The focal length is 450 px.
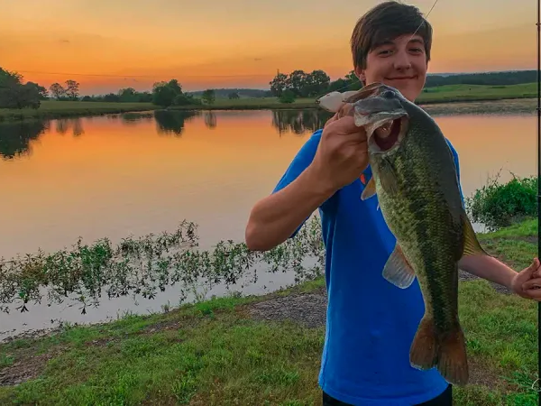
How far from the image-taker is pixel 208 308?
717cm

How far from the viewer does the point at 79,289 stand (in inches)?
368

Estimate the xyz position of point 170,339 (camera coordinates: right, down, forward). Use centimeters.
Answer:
(-133, 184, 608)

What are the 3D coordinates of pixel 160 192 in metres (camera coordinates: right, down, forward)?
(-4.36, -0.41, 17.92)

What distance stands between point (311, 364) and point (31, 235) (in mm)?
10756

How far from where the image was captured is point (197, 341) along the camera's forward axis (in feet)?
18.9

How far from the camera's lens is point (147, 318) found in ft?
24.7

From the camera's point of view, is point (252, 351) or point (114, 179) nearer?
point (252, 351)

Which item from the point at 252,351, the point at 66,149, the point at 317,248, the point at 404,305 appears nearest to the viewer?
the point at 404,305

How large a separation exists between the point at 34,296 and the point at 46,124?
46800mm

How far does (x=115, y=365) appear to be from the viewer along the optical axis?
5.41 m

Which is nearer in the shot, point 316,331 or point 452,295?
point 452,295

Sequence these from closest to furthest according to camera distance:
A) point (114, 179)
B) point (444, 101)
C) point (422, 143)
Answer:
point (422, 143)
point (114, 179)
point (444, 101)

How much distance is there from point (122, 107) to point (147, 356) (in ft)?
251

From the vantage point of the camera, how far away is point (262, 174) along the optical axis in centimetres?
2090

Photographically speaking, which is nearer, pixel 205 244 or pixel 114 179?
pixel 205 244

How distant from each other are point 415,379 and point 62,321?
7703mm

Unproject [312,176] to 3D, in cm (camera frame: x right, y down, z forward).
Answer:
(15, -9, 156)

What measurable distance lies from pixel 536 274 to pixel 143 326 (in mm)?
6021

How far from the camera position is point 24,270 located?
382 inches

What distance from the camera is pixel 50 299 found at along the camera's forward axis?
29.5 ft

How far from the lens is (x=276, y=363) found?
503 centimetres

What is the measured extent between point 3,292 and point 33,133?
36.4 meters
